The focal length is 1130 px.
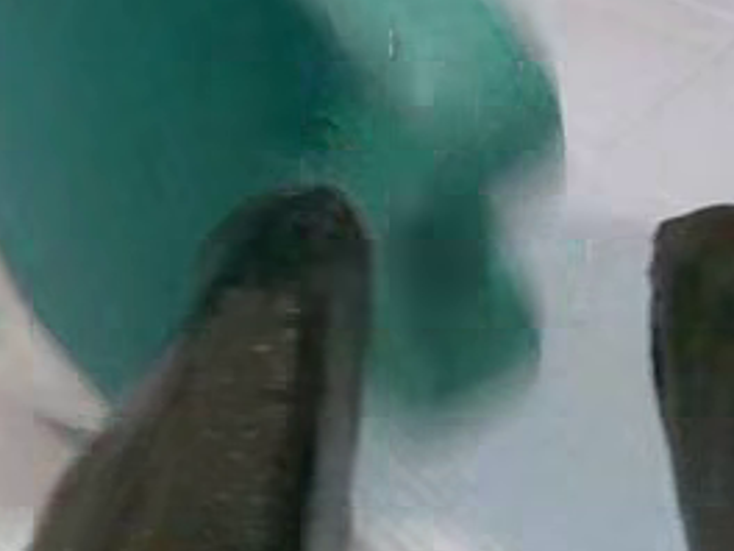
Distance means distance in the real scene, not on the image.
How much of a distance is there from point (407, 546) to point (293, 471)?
0.097 m

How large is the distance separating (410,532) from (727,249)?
83 millimetres

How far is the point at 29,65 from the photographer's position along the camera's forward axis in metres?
0.107

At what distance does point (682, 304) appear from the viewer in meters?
0.091

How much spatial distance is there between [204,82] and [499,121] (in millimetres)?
29

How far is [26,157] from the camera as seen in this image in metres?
0.116

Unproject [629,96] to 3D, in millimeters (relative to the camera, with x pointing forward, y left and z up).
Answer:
(280, -67, 46)

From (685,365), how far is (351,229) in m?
0.030

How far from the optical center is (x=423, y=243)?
4.21 inches

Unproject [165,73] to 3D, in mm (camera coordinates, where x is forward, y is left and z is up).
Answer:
(107, 20, 20)

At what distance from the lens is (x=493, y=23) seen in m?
0.107

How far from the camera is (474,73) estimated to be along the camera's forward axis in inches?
4.12

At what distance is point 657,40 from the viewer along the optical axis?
312 millimetres

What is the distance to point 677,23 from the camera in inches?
12.70

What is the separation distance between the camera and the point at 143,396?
0.231 feet

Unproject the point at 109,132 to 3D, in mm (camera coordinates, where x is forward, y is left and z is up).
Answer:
(112, 26, 15)
